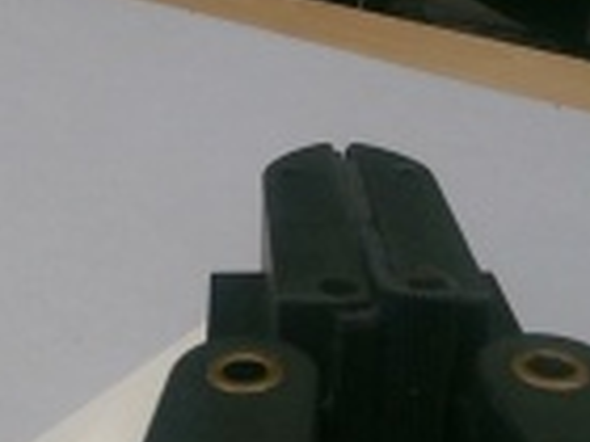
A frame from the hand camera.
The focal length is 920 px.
Q: Is the surface at (86, 296) less than 210 millimetres away from where the picture was taken? Answer yes or no.
A: no
Q: Is the surface at (2, 174) farther from the camera than the surface at (520, 56), or is it the other way around?
A: Of the surface at (2, 174) and the surface at (520, 56), the one sitting further away is the surface at (520, 56).
Q: The surface at (448, 90) is less than 600 millimetres from camera, true? Answer yes or no.
A: yes
Q: Compute the depth of the surface at (436, 61) in camera coordinates.
A: The distance from the camera to the surface at (436, 61) is 486 millimetres.
Q: What's the z-distance of the surface at (120, 111) from the camera?
A: From where the picture was taken, the surface at (120, 111) is about 404 millimetres away.
Q: Work out how far the surface at (229, 237) is from the camera's viewpoint.
A: Looking through the camera, the surface at (229, 237) is about 324 millimetres away.
Q: In three-dimensional space, how far apart are the surface at (86, 296) and the surface at (2, 174)?
A: The direct distance between the surface at (86, 296) and the surface at (2, 174) works out to 88 millimetres.
Q: Tell me how far it is between the surface at (448, 90) and the surface at (229, 237).
A: A string stretched from the surface at (448, 90) to the surface at (229, 237) would measure 154 millimetres.
